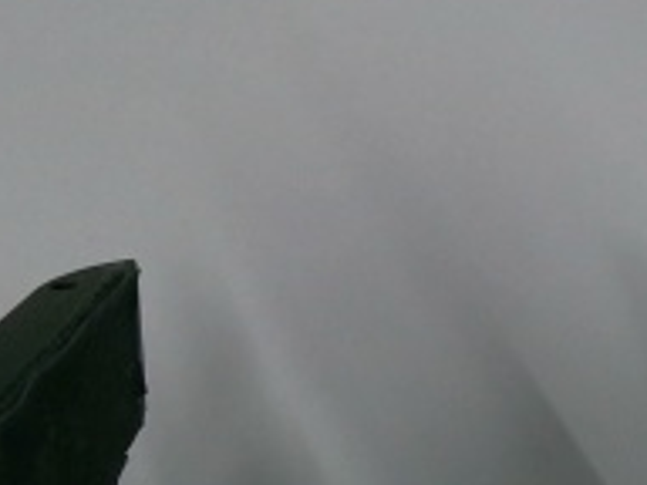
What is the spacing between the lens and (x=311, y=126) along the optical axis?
155 mm

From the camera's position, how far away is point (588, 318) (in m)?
0.138

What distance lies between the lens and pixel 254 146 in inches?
6.01

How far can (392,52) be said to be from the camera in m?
0.164

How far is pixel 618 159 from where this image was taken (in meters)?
0.151

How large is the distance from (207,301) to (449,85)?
0.070 m

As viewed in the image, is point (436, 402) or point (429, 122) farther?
point (429, 122)

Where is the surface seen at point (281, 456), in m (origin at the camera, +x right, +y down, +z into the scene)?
(-0.007, 0.037, 0.128)

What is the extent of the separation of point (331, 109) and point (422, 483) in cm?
7.8

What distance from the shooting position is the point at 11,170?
0.151 meters

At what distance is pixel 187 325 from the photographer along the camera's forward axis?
13.7cm

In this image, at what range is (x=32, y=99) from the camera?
15.8 centimetres

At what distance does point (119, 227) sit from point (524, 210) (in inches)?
3.16

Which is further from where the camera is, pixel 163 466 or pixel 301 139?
pixel 301 139

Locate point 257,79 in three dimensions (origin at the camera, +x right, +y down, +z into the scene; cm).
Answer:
(-1.4, -3.6, 16.0)

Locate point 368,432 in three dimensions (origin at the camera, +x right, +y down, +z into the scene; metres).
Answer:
(0.008, 0.034, 0.130)

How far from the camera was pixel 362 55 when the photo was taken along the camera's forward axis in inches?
6.43

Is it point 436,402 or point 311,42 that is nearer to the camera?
point 436,402

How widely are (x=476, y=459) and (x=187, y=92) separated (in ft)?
0.313

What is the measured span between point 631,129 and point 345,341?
0.255ft

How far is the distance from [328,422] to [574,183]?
0.070 m
